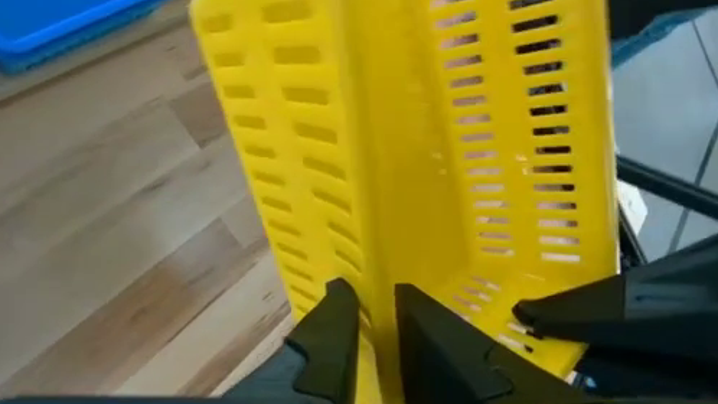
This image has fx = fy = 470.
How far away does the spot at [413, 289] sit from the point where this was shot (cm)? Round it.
Roughly 10 cm.
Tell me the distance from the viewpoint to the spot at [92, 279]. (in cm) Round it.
Roughly 27 cm.
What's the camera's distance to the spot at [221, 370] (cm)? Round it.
Roughly 31 cm.
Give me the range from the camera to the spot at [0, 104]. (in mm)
Roughly 257 mm.
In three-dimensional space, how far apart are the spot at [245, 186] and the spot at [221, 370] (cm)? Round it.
Roughly 13 cm.
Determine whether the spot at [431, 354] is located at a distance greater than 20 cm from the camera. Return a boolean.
False
